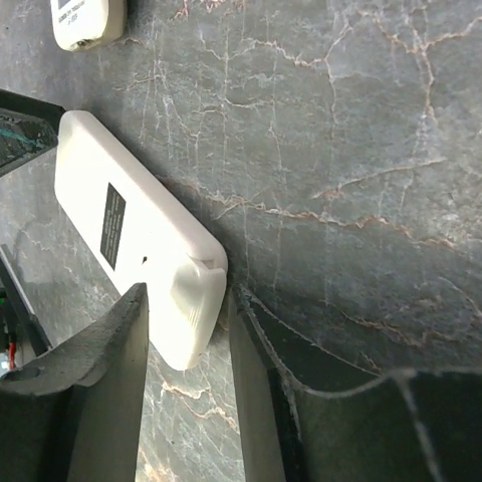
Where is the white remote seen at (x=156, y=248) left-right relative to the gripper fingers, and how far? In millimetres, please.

About 12 mm left.

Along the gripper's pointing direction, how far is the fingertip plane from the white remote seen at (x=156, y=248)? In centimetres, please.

Roughly 2 cm ahead of the tips.

